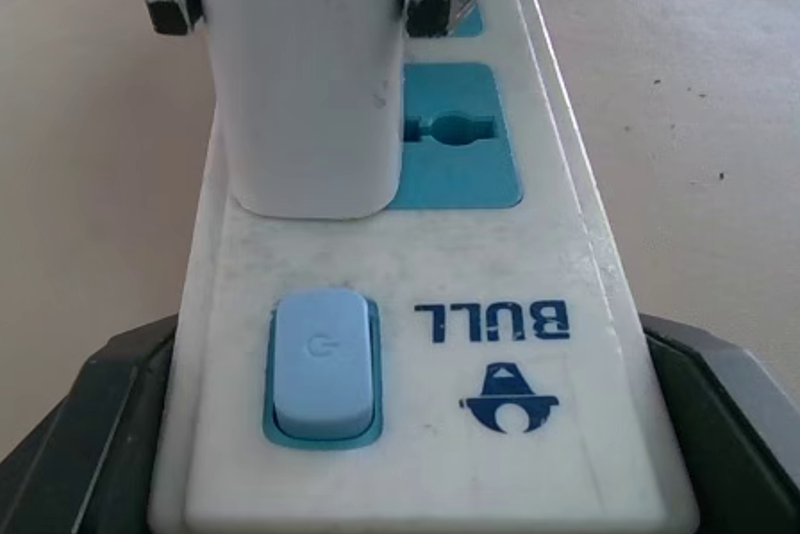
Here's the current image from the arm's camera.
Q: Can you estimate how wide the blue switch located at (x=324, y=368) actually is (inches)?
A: 0.5
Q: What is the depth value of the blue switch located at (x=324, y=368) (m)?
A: 0.079
